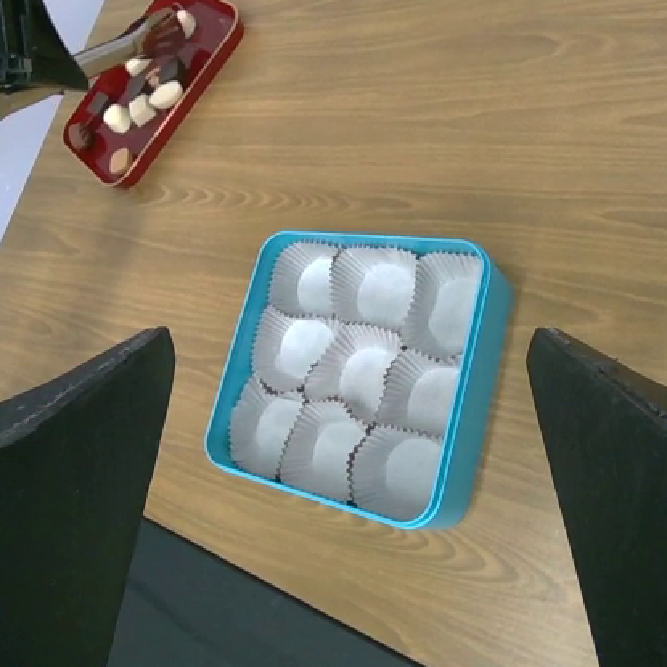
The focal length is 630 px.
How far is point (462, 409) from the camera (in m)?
0.382
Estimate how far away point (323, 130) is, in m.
0.575
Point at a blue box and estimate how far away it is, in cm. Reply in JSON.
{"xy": [479, 368], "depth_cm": 40.3}
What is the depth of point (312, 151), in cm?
57.4
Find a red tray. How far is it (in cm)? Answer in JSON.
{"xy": [204, 53], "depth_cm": 69.8}
